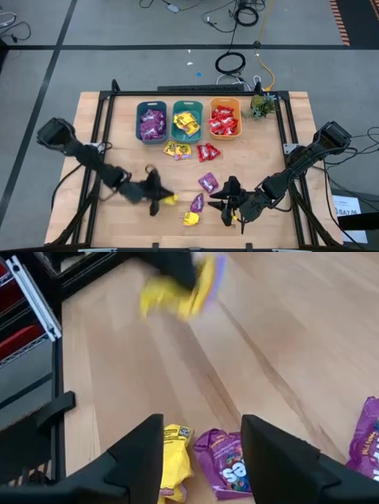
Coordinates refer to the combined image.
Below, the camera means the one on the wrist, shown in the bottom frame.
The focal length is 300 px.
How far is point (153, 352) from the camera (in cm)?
35.9
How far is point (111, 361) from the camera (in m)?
0.385
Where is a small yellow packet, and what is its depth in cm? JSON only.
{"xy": [175, 464], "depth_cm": 22.5}
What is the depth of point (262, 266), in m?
0.364
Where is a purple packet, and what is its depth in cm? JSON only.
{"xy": [223, 467], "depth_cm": 22.6}
